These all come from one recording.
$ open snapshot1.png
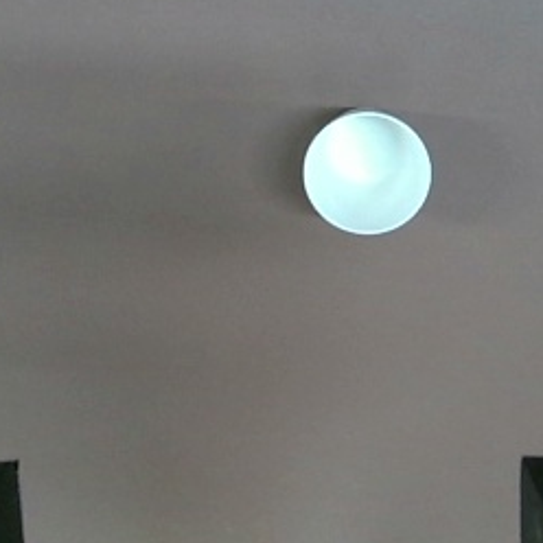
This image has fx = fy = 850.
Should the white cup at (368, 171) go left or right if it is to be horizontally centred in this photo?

left

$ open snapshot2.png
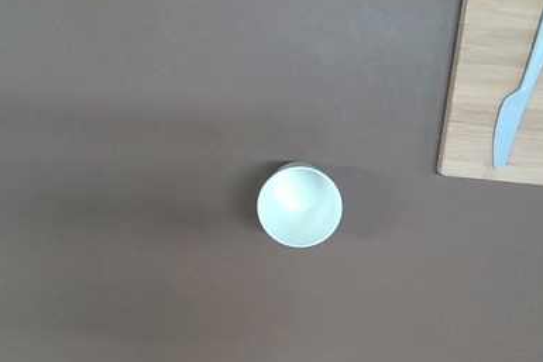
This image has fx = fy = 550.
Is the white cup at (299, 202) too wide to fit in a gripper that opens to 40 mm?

yes

